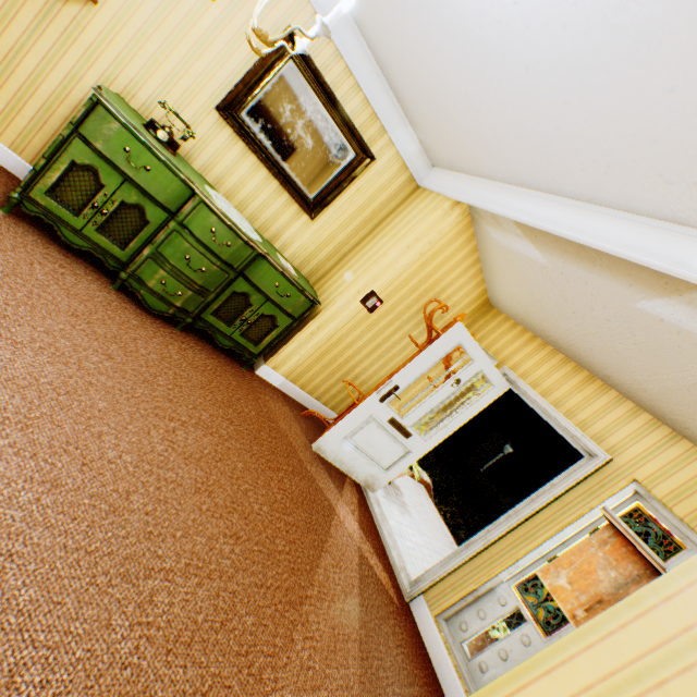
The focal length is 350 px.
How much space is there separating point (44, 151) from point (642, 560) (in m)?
5.12

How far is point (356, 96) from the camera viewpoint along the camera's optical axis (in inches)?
143

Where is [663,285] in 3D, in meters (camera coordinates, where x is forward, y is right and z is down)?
(2.25, 2.03, -0.40)

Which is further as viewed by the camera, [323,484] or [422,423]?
[422,423]

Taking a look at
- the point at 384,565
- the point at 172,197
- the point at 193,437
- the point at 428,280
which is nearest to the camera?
the point at 193,437

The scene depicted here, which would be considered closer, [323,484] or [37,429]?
[37,429]

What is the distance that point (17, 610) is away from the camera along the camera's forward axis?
1.26 m

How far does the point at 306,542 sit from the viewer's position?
9.18ft

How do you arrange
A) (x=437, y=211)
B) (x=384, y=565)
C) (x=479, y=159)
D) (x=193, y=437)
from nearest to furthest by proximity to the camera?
(x=193, y=437) < (x=479, y=159) < (x=384, y=565) < (x=437, y=211)

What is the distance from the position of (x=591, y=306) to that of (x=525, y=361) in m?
1.18

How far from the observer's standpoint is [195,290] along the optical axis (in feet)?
10.8

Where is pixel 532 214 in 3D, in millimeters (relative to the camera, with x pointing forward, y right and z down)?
(2789, 1469, -1076)

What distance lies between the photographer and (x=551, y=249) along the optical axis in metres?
3.05

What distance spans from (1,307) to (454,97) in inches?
137

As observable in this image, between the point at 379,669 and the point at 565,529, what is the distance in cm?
188

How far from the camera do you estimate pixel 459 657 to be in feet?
9.74

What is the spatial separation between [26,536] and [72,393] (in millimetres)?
862

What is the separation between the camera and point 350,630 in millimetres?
2508

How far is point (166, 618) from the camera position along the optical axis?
1.62m

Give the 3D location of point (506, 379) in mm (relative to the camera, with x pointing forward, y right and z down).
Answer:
(4055, 1844, 361)

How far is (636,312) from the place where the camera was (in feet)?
8.41

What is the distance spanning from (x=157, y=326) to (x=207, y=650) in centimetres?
256

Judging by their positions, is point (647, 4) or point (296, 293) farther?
point (296, 293)
